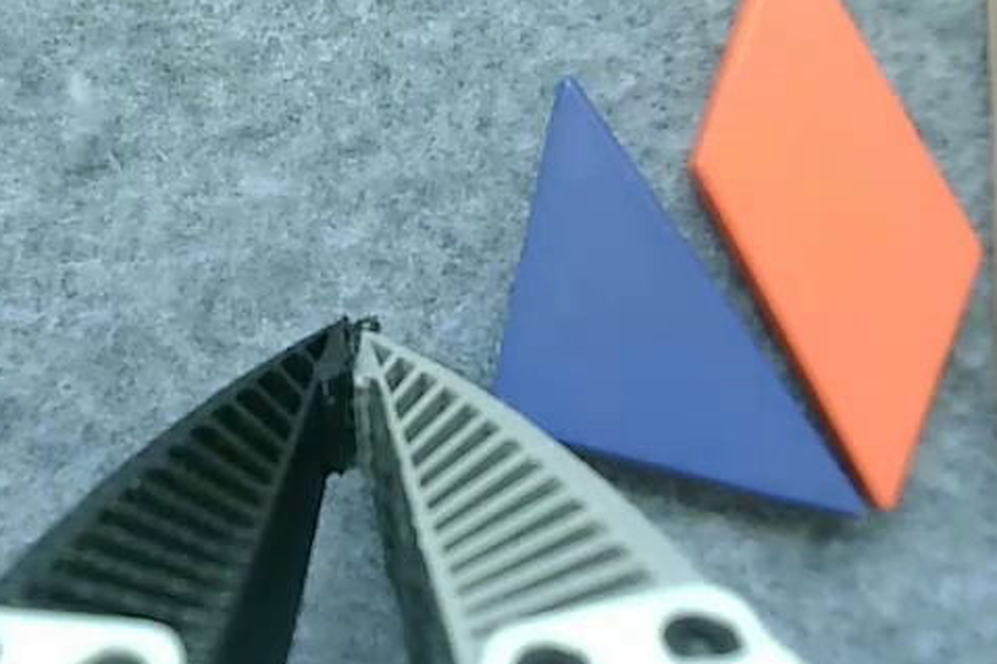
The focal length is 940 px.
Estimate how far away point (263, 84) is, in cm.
13.5
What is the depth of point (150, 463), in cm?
9.8
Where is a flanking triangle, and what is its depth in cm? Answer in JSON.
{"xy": [637, 329], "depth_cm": 11.7}
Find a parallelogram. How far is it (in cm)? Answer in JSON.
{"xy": [837, 202], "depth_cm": 11.5}
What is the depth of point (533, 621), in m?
0.074
